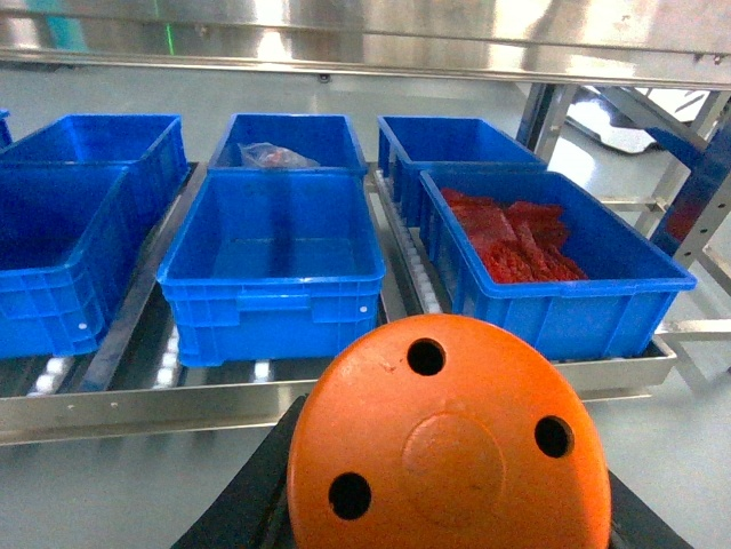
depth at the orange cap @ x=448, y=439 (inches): 2.6
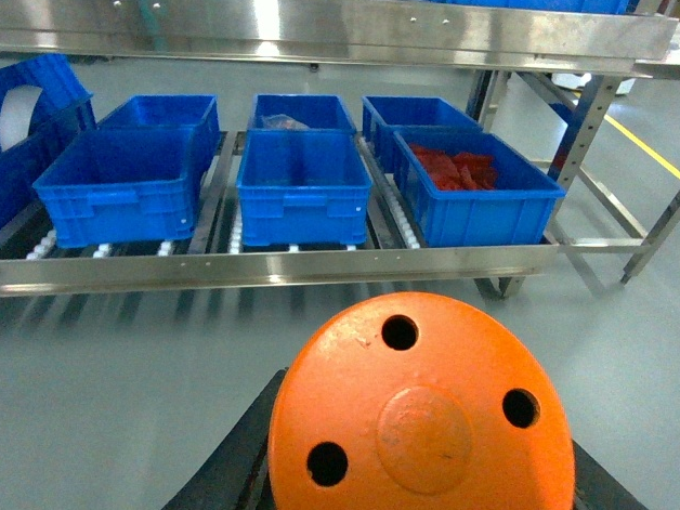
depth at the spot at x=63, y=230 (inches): 40.9
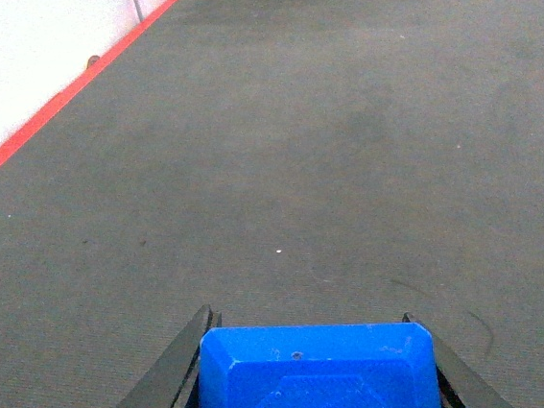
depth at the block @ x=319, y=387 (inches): 2.6
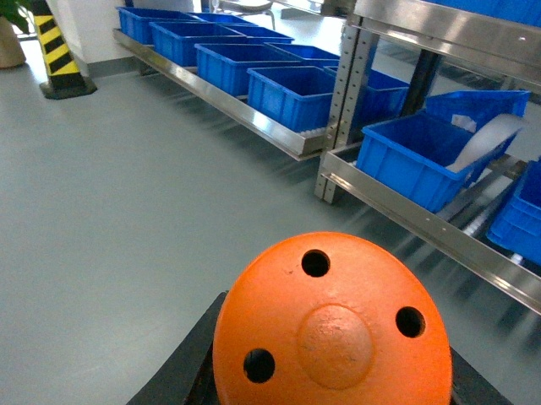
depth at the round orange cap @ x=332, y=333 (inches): 2.6
